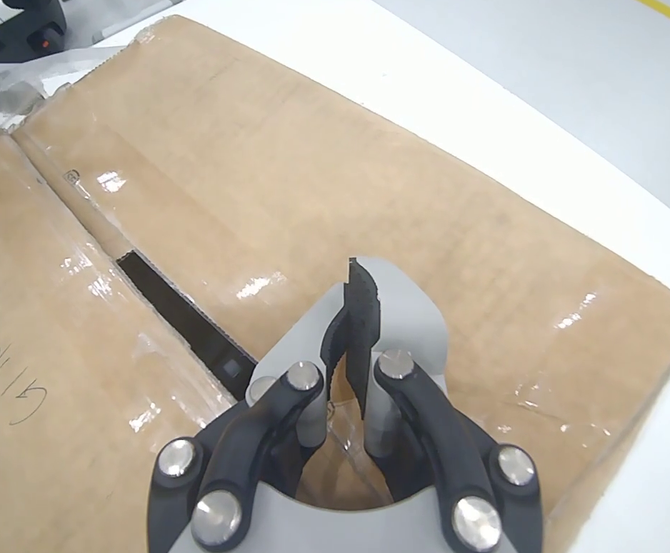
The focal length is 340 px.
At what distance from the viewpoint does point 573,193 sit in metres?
0.311

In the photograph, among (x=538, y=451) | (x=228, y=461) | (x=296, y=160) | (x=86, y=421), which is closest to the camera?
(x=228, y=461)

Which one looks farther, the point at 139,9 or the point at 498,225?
the point at 139,9

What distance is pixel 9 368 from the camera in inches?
4.98

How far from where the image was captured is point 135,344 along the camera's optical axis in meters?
0.124

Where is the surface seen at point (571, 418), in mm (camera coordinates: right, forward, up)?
(69, 94, -42)

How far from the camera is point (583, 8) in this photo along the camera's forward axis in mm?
1446

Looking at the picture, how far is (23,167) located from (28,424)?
0.423ft

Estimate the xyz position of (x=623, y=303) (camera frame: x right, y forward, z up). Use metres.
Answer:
(0.095, 0.105, -0.009)

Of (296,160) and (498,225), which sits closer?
(498,225)

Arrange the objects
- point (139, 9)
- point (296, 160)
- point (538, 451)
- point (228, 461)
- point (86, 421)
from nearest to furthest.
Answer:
point (228, 461) < point (538, 451) < point (86, 421) < point (296, 160) < point (139, 9)

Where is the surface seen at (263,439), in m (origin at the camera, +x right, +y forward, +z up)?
(-0.016, 0.070, -0.034)

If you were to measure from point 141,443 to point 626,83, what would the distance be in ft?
6.004

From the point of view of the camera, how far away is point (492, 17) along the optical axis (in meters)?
1.460

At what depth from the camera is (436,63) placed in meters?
0.412

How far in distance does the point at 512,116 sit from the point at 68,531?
0.453 metres

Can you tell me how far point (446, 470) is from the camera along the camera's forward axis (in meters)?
0.061

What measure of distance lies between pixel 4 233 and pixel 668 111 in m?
1.823

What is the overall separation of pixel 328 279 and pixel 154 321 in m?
0.065

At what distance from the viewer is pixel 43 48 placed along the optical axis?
5.228ft

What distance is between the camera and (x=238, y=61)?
0.187 metres

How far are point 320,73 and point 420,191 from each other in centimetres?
36.9

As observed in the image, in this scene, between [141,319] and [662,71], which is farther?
[662,71]
